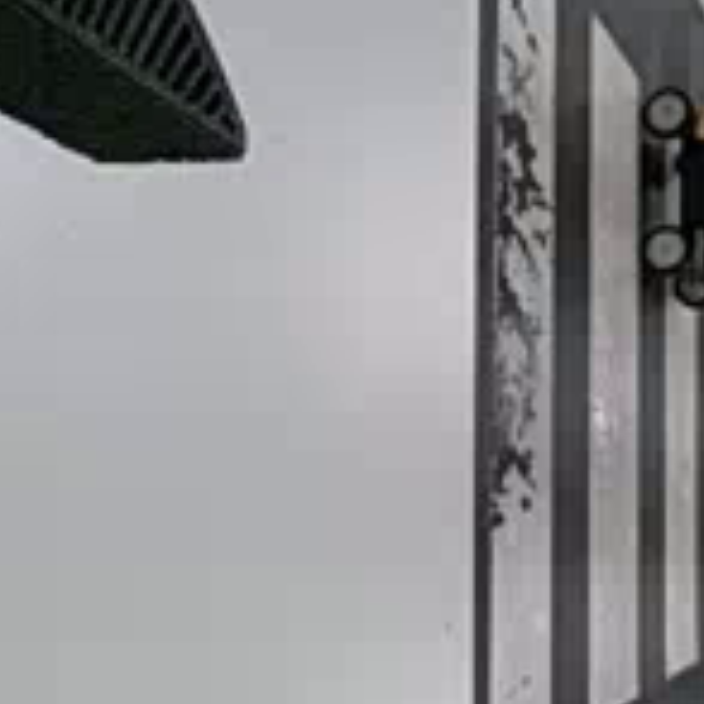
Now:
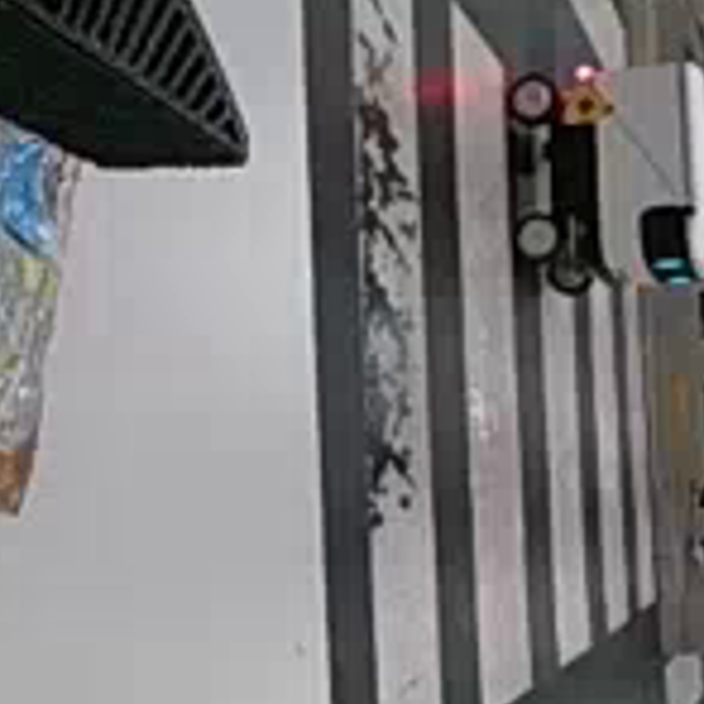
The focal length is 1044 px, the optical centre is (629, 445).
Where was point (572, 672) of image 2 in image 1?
[678, 685]
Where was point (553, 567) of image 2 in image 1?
[665, 577]
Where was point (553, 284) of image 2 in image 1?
[678, 296]
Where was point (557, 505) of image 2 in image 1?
[672, 516]
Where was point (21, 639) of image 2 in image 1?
[211, 587]
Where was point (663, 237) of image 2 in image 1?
out of view
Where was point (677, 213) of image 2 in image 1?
out of view
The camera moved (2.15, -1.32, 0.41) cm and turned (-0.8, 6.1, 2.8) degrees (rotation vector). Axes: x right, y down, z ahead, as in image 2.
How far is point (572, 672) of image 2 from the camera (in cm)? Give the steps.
Same point in image 1: (678, 685)
Lens distortion: small
With the camera's turn undone = (678, 685) rotated by (0.8, -6.1, -2.8) degrees = (578, 670)
Parallax in x = 578 - 572 = 6 px, too small to triangulate
Depth ≈ 427.6 cm
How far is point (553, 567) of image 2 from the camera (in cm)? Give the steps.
Same point in image 1: (665, 577)
Lens distortion: small
With the camera's turn undone = (665, 577) rotated by (0.8, -6.1, -2.8) degrees = (560, 563)
Parallax in x = 560 - 553 = 7 px, too small to triangulate
Depth ≈ 407.7 cm
